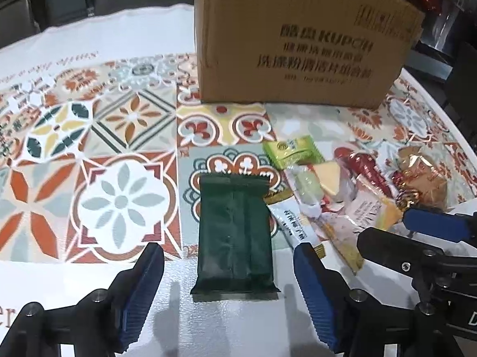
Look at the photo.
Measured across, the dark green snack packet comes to 0.046 m.
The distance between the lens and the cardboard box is 0.182 m.
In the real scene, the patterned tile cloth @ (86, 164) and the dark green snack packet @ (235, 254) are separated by 0.149 m, point to point.
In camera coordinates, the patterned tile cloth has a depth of 0.193 m.
